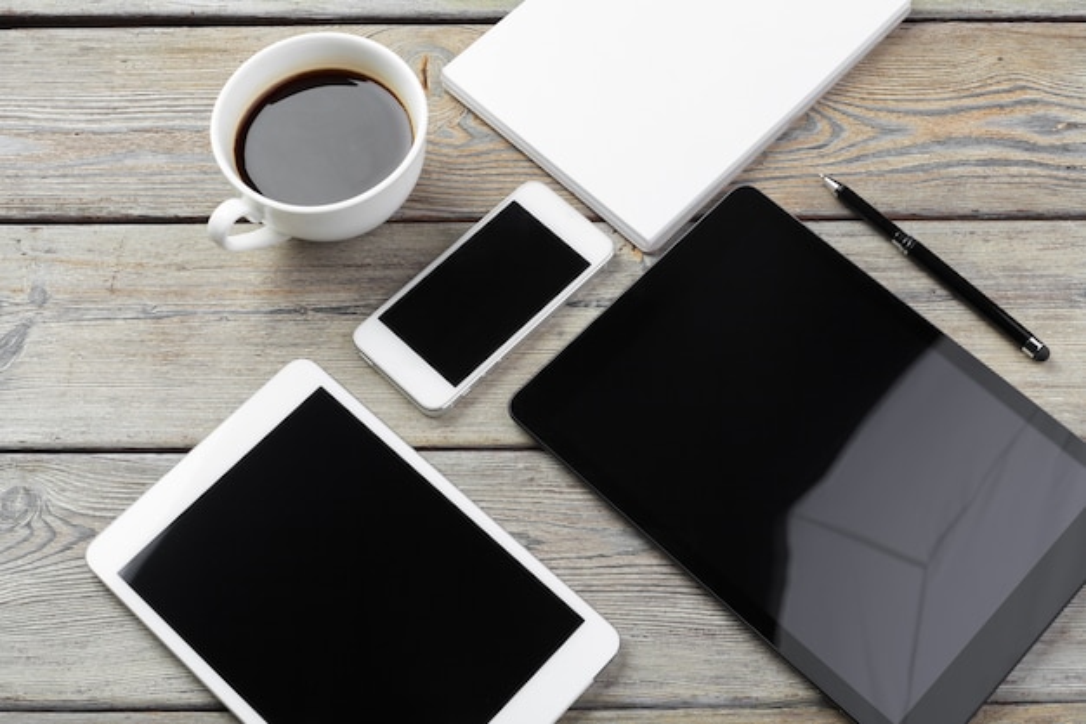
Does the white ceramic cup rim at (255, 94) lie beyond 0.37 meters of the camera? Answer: Yes
